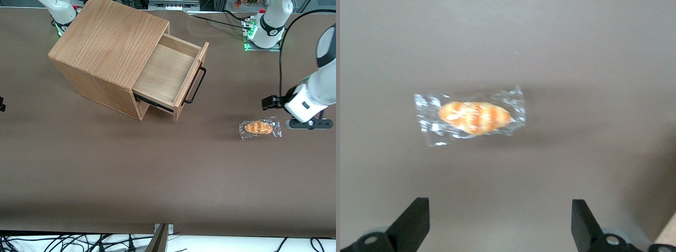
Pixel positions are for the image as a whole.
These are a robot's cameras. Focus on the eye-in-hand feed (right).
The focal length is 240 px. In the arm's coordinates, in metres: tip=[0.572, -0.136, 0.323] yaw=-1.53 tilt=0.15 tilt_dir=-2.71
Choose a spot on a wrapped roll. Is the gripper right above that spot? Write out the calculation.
Wrapped roll: at (472, 116)
Where the gripper would land: (498, 89)
Error right in the picture ≈ -0.051 m
Error up in the picture ≈ -0.043 m
Picture right, in the arm's axes = (cos(yaw), sin(yaw)) = (cos(-1.53), sin(-1.53)) = (0.041, -0.999)
Picture up, in the arm's axes = (-sin(yaw), cos(yaw)) = (0.999, 0.041)
Move = error right × picture right + error up × picture up = -0.051 × (0.041, -0.999) + (-0.043) × (0.999, 0.041) = (-0.045, 0.049) m
New position = tip + move = (0.572, -0.136) + (-0.045, 0.049) = (0.527, -0.087) m
Distance to move = √((-0.045)² + 0.049²) = 0.067 m
Lined up (within 0.02 m)? 0.067 ≥ 0.02, so no
